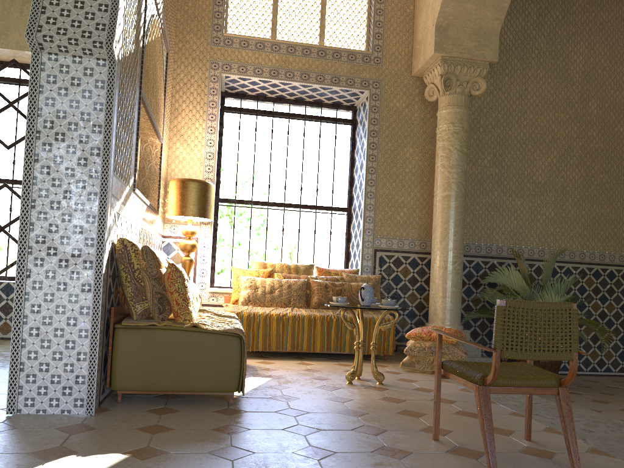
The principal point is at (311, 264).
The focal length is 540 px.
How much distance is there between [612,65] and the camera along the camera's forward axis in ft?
37.0

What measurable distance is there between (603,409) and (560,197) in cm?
479

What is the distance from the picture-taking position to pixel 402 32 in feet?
34.4

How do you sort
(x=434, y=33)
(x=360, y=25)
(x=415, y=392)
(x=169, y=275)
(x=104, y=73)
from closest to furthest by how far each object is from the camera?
(x=104, y=73), (x=169, y=275), (x=415, y=392), (x=434, y=33), (x=360, y=25)

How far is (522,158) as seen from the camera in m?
10.9

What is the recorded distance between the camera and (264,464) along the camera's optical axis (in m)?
3.68

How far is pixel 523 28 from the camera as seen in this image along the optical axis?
431 inches

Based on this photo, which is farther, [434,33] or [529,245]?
[529,245]

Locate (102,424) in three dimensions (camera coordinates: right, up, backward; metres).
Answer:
(-1.72, -1.31, -4.42)

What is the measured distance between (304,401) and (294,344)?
303cm

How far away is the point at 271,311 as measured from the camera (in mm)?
8778

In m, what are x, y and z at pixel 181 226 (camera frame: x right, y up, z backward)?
(-2.34, 0.67, -9.70)

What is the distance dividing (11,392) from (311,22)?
342 inches

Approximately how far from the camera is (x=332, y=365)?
8.15 metres

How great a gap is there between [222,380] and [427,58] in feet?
23.7

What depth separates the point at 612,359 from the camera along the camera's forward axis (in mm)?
11107

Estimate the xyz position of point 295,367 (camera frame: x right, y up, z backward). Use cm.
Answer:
(-24, -150, -786)

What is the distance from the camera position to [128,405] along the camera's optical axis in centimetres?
509

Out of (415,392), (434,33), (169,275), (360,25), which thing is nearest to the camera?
(169,275)

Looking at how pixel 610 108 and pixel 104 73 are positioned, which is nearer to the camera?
pixel 104 73

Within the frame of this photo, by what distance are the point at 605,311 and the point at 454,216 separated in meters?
4.22

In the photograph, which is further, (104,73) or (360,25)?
(360,25)

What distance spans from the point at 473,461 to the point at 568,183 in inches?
343
